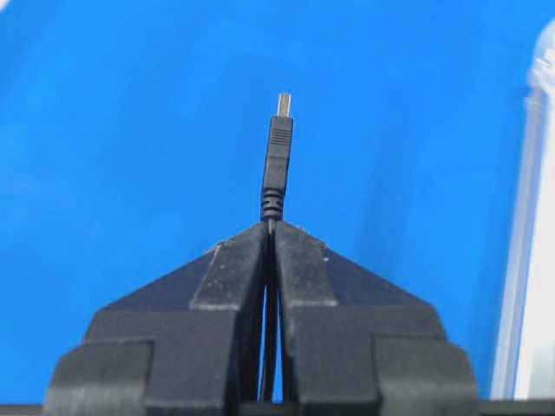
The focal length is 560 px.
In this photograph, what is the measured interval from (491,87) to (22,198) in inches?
9.54

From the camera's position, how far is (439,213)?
264 mm

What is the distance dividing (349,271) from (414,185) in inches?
6.59

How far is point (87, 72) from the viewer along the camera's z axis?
0.295 metres

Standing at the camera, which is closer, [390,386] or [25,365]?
[390,386]

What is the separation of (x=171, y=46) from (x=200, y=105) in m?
0.044

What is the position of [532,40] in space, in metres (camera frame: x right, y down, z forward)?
(0.146, -0.099, 0.317)

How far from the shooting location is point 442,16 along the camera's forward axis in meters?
0.325

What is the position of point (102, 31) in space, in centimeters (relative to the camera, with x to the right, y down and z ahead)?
(-9.4, -10.1, 30.9)

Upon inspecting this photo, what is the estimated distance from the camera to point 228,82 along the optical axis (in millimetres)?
296

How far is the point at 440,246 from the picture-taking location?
0.838 feet

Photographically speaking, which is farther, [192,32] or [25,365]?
[192,32]

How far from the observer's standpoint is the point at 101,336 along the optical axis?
3.28 inches

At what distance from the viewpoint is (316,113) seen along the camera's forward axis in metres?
0.289

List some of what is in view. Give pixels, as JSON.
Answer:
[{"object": "wire", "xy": [277, 159]}]

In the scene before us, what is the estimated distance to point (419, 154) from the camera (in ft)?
0.917

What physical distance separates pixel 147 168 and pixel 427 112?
0.476 feet

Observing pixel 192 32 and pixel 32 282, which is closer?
pixel 32 282
